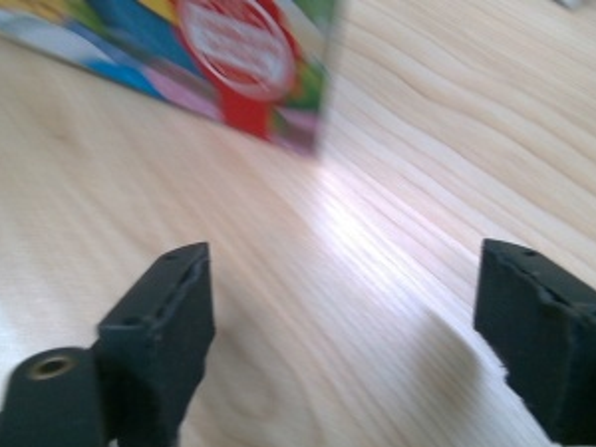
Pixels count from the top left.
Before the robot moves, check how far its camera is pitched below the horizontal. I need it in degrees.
Around 58 degrees
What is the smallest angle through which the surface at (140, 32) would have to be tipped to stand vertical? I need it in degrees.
Around 13 degrees
